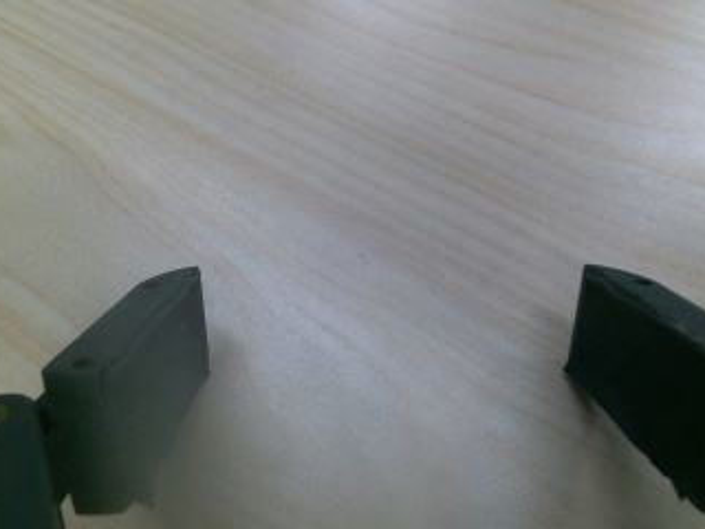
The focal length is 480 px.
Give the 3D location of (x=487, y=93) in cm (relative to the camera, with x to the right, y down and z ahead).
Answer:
(4.0, -5.1, 14.2)

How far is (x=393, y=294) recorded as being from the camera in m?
0.11

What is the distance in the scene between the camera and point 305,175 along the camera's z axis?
12.7 cm

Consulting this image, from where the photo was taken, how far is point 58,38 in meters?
0.15

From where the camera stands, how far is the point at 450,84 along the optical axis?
5.66 inches

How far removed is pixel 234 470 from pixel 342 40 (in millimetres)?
129

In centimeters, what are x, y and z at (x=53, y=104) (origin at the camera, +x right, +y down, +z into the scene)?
(-8.8, -4.7, 14.0)

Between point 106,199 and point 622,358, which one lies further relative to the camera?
point 106,199

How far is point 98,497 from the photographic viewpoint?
2.39 inches

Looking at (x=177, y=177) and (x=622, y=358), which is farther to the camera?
(x=177, y=177)

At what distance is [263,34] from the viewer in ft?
0.51

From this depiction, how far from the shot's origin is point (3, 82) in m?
0.14

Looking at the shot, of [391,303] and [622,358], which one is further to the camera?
[391,303]

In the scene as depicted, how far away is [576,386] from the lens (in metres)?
0.10

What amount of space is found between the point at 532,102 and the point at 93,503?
14.1cm

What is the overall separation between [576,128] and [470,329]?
0.232 feet

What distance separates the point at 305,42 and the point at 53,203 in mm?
89

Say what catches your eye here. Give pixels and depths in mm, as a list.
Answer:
- bare wooden worktop (377,144): 132 mm
